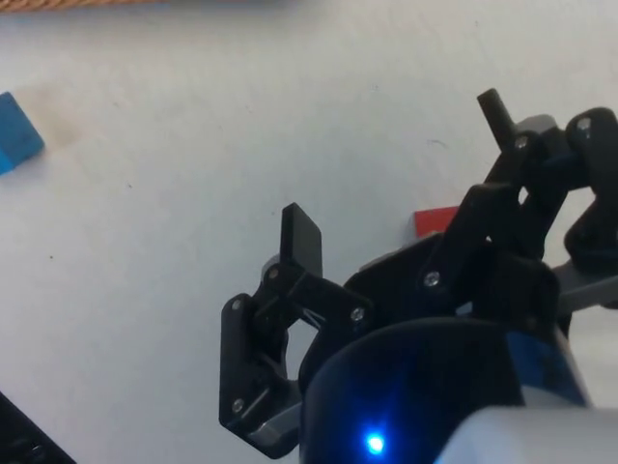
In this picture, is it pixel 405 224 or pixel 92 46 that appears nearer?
pixel 92 46

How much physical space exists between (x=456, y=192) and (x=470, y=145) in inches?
1.62

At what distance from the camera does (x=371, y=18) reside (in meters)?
0.416

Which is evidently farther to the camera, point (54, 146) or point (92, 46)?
point (54, 146)

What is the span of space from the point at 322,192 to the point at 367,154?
50 millimetres

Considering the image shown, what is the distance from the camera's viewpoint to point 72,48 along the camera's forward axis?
444 millimetres

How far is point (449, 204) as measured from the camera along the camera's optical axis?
486mm

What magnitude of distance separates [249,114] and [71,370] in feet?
1.133

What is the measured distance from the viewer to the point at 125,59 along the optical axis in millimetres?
445

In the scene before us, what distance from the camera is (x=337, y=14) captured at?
41.7 centimetres

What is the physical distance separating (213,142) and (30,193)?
173 millimetres

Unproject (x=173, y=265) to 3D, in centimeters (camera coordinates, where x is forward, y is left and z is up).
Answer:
(53.8, 12.6, -2.1)

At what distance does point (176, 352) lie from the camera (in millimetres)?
592

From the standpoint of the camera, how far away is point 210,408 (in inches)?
24.77

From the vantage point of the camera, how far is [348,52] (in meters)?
0.430

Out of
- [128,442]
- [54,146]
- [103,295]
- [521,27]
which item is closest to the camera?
[521,27]

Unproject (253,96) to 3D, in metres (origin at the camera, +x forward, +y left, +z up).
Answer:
(0.452, 0.044, 0.112)

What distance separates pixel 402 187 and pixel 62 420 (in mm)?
461

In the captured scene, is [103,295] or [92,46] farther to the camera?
[103,295]

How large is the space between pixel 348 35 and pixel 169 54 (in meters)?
0.134

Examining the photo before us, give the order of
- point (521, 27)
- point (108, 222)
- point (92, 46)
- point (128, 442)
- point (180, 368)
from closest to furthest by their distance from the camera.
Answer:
1. point (521, 27)
2. point (92, 46)
3. point (108, 222)
4. point (180, 368)
5. point (128, 442)

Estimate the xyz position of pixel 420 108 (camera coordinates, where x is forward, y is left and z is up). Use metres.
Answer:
(0.447, -0.083, 0.101)

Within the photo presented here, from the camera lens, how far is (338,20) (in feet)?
1.375
